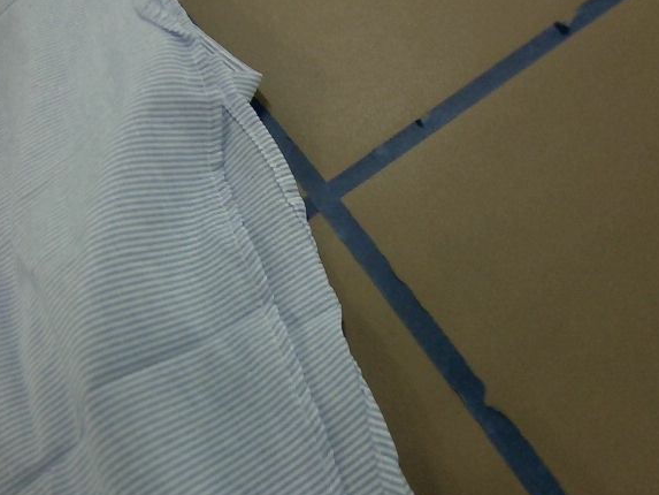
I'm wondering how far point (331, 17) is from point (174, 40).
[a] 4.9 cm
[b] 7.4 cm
[b] 7.4 cm
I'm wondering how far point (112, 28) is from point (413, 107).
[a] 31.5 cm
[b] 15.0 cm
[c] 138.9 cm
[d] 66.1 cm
[b] 15.0 cm
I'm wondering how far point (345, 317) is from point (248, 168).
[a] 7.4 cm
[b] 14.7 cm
[a] 7.4 cm
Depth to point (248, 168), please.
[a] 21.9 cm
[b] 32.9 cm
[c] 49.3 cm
[a] 21.9 cm
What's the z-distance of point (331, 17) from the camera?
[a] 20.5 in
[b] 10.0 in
[b] 10.0 in
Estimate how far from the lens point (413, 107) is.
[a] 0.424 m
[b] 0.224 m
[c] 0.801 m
[b] 0.224 m
